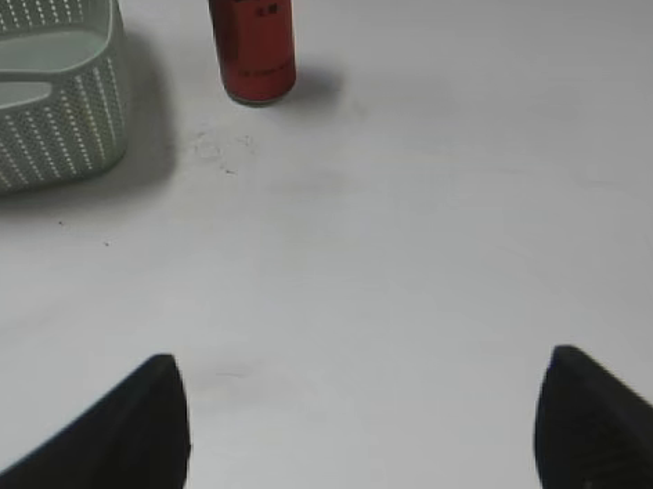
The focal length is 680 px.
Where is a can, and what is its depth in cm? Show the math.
Location: (251, 28)
Edges: (213, 34), (293, 26)
Apparent span = √((293 − 213)² + (34 − 26)²) = 80 px
True span ≈ 5.9 cm
Depth = focal length × true span ÷ apparent span = 680 × 5.9 ÷ 80 = 50.2 cm
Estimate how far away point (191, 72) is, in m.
0.561
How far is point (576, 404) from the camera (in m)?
0.105
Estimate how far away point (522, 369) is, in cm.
37.3
